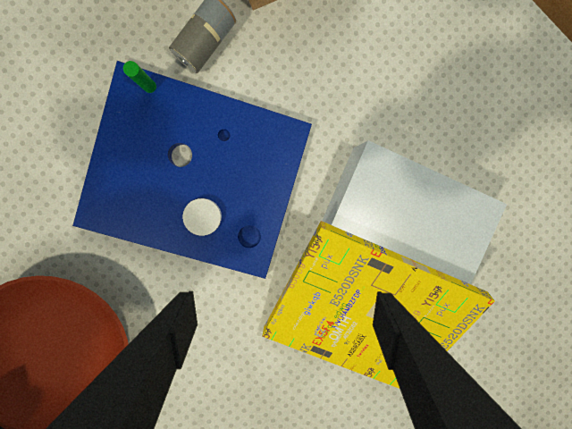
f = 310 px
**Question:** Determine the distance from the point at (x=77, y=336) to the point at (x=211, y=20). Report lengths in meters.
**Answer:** 0.271

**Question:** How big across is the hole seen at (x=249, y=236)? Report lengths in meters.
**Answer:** 0.019

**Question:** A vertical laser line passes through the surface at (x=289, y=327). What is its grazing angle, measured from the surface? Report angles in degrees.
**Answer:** 67

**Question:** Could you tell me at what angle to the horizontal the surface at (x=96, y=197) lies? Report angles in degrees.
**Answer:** 0

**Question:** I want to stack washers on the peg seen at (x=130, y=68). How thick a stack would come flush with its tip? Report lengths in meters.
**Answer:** 0.034

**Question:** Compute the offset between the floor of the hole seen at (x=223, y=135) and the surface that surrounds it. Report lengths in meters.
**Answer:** 0.006

